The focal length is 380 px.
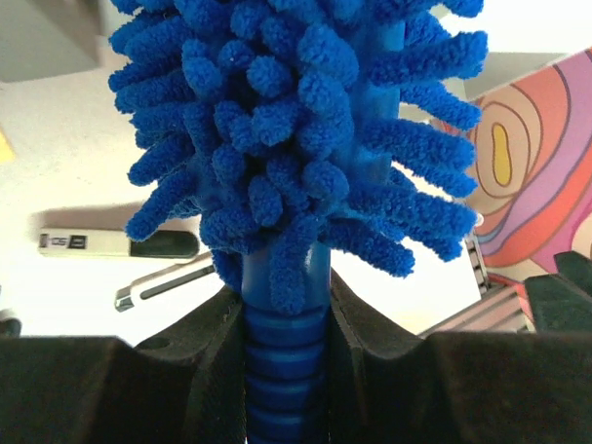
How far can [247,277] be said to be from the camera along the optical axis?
9.5 cm

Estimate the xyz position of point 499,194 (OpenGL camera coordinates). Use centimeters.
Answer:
(31.5, 4.3, -59.4)

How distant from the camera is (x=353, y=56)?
2.96 inches

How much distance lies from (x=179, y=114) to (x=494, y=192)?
612 millimetres

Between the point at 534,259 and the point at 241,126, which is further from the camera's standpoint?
the point at 534,259

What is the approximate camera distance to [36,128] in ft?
1.238

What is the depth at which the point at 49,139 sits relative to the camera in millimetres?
381

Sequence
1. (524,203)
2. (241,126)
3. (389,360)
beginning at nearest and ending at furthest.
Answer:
(389,360), (241,126), (524,203)

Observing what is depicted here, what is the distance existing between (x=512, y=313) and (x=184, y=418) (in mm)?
684

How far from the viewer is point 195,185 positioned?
92mm

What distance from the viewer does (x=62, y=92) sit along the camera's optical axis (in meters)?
0.389

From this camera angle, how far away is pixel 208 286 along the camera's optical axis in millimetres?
433

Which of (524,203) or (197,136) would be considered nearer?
(197,136)

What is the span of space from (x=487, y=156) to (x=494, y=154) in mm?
14

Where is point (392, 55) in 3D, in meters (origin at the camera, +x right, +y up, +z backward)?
(0.020, 0.034, -0.079)

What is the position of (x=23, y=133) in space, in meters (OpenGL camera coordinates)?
(-0.270, 0.087, -0.373)

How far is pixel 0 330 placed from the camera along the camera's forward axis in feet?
1.124

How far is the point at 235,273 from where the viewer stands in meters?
0.104

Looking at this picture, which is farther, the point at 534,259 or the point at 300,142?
the point at 534,259

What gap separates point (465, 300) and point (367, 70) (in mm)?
578

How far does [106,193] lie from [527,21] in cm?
41.2

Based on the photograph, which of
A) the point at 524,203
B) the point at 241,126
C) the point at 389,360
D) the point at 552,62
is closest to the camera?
the point at 389,360

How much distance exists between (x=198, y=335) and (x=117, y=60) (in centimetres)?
42.4
